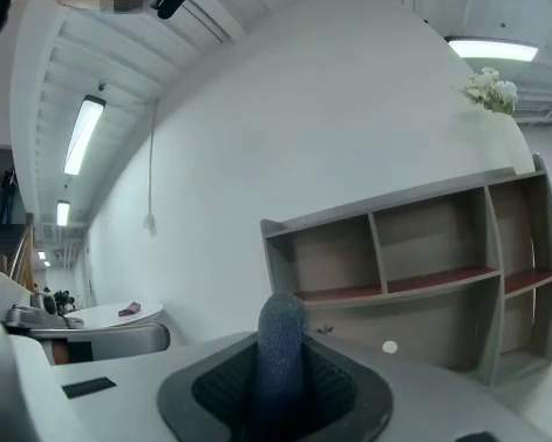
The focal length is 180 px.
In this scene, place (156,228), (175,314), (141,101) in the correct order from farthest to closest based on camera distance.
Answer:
(141,101)
(156,228)
(175,314)

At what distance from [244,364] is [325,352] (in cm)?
4.2

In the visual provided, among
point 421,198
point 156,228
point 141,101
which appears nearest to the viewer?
point 421,198

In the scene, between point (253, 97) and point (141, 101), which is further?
point (141, 101)

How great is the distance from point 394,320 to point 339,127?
689mm

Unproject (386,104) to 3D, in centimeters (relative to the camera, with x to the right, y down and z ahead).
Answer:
(39.1, -43.2, 53.0)

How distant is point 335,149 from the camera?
600 millimetres

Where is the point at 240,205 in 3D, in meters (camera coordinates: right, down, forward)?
(-0.153, -0.068, 0.765)

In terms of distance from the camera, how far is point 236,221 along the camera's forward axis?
0.768m

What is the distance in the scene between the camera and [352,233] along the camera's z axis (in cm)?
53.7

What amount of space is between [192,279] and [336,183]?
0.845 meters

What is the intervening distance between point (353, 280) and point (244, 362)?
0.529 metres

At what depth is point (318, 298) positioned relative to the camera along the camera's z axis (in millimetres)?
476

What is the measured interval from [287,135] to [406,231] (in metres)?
0.559

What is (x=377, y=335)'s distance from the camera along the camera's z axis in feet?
1.472

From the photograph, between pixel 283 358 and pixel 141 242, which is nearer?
pixel 283 358

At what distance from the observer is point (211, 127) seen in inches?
36.62

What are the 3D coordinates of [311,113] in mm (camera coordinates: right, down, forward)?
(137, -435, 659)

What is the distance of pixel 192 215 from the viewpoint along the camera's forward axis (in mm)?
912

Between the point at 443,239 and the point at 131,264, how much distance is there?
6.600 feet

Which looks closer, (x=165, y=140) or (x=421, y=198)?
(x=421, y=198)

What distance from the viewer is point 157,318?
1.043 meters

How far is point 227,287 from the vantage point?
0.756 metres
